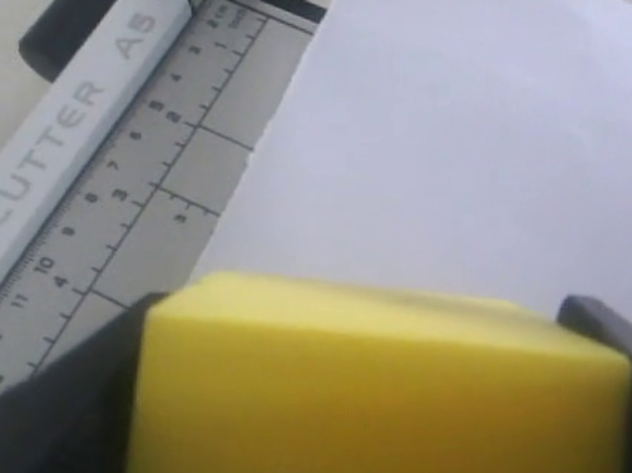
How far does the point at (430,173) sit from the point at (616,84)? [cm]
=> 6.1 centimetres
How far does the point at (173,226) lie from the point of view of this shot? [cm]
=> 19.2 centimetres
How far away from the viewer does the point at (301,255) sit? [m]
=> 0.188 metres
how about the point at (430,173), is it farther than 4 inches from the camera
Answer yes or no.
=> yes
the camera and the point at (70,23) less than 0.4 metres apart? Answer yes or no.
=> yes
